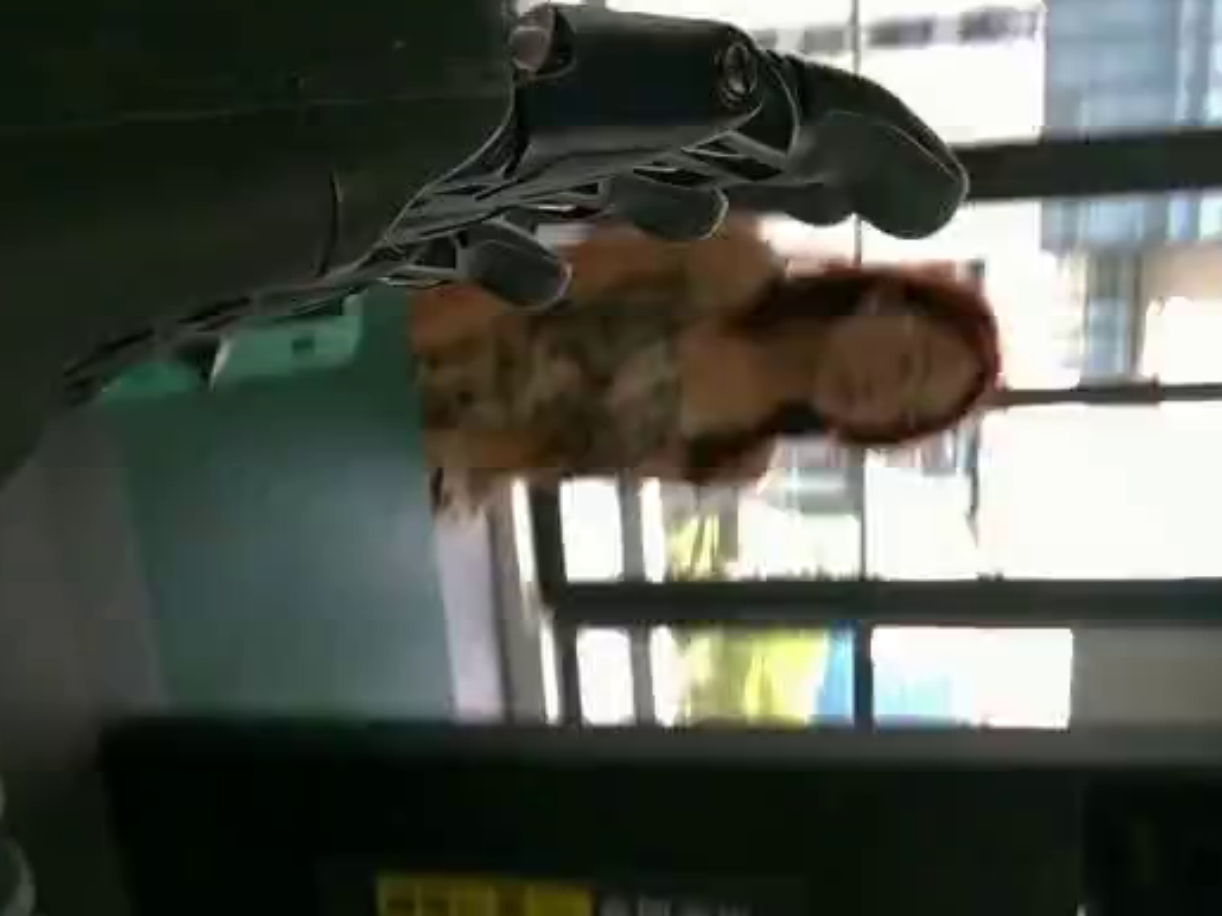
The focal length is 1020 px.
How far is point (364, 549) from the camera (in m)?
0.67
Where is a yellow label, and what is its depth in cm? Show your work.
Position in the image: (485, 910)
Edge pixels: (375, 903), (593, 914)
Apparent size = √((593 - 375)² + (914 - 903)²) = 218 px
True size ≈ 9.0 cm
Depth = focal length · true size / apparent size = 1020 · 9.0 / 218 = 42.1 cm
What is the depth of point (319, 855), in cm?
40.7
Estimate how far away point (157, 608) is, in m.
0.47
